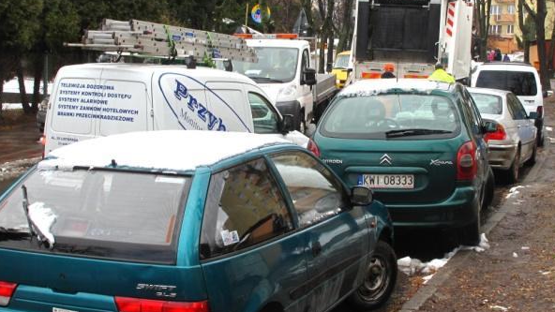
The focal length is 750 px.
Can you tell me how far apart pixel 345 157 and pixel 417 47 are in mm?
9938

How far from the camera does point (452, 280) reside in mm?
6647

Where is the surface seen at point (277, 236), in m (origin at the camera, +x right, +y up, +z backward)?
(0.00, -0.47, -4.42)

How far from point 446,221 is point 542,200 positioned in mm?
3368

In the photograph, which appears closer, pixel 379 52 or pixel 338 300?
pixel 338 300

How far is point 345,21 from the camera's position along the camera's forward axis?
42760mm

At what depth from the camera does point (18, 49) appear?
1995cm

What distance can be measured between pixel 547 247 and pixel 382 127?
82.2 inches

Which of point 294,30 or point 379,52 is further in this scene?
point 294,30

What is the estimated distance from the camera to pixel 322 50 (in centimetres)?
2921

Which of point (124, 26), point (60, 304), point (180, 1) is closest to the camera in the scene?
point (60, 304)

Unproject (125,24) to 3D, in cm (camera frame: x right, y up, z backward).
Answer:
(-185, 160, -918)

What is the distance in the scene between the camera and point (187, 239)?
3745 millimetres

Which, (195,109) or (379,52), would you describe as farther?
(379,52)

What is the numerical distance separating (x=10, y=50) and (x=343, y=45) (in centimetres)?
2533

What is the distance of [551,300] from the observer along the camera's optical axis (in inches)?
231

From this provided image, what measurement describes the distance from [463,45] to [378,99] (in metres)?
10.5

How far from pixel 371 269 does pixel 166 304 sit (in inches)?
110

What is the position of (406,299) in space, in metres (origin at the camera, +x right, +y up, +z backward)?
(1.11, -1.23, -6.41)

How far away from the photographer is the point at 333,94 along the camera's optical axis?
20137mm

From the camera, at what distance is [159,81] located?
7736 mm

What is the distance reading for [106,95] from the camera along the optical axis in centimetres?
785

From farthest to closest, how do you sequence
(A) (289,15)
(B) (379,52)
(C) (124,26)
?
(A) (289,15)
(B) (379,52)
(C) (124,26)
